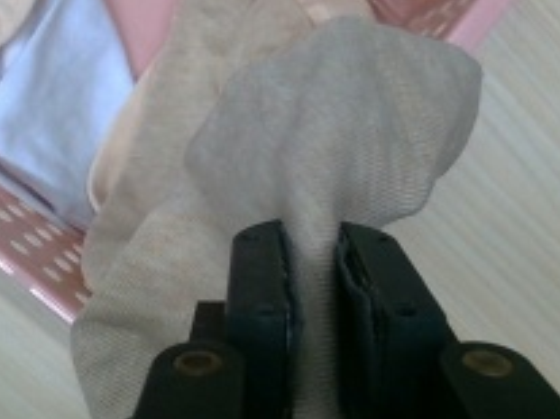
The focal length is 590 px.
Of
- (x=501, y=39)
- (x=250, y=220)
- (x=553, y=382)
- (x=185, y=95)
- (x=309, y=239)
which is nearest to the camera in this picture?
(x=309, y=239)

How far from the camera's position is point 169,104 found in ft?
0.880

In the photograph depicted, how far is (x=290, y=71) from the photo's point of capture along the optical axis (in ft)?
0.473

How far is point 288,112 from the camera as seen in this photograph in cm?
14.1

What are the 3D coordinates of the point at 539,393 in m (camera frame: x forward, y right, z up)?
(0.066, 0.029, -0.021)

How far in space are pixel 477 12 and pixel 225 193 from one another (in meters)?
0.125

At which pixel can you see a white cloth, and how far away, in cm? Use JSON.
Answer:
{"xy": [44, 85], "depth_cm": 24.5}

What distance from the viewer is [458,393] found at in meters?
0.066

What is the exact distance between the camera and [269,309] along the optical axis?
0.079m

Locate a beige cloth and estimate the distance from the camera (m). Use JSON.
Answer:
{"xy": [296, 141], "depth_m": 0.134}

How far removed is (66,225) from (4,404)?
100 mm

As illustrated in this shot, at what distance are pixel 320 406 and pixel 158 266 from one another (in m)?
0.072

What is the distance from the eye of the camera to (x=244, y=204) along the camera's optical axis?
5.79 inches

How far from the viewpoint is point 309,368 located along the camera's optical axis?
0.098 m

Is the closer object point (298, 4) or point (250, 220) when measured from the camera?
point (250, 220)

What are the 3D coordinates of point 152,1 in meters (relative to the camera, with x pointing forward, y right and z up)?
(0.275, -0.059, 0.097)

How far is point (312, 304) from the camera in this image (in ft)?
0.338

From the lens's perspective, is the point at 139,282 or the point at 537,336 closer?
the point at 139,282

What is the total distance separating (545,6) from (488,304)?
0.155 m
